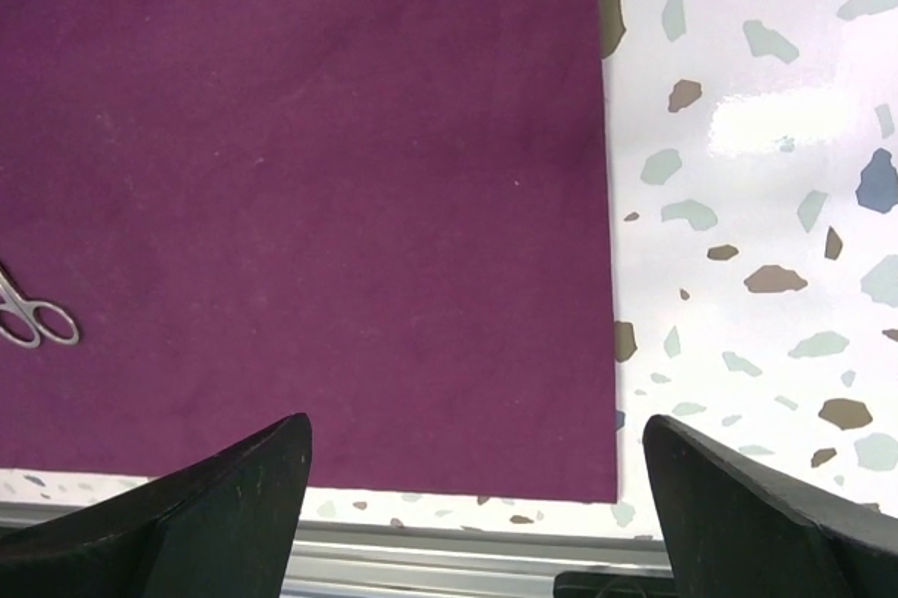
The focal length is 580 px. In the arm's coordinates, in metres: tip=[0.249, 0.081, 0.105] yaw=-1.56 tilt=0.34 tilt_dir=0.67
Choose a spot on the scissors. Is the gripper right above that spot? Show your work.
Scissors: at (24, 310)
Spot straight below the gripper: (530, 263)
Offset right in the picture: about -0.263 m
Offset up in the picture: about -0.053 m
Picture right, in the arm's axes = (cos(yaw), sin(yaw)) = (cos(-1.56), sin(-1.56)) = (0.011, -1.000)
Picture up, in the arm's axes = (-sin(yaw), cos(yaw)) = (1.000, 0.011)
Move = offset right * picture right + offset up * picture up = -0.263 * (0.011, -1.000) + (-0.053) * (1.000, 0.011) = (-0.056, 0.262) m
Goal = tip + move = (0.249, 0.081) + (-0.056, 0.262) = (0.193, 0.343) m
Distance to move = sqrt((-0.056)^2 + 0.262^2) = 0.268 m
Lined up (within 0.02 m)? 0.268 >= 0.02, so no
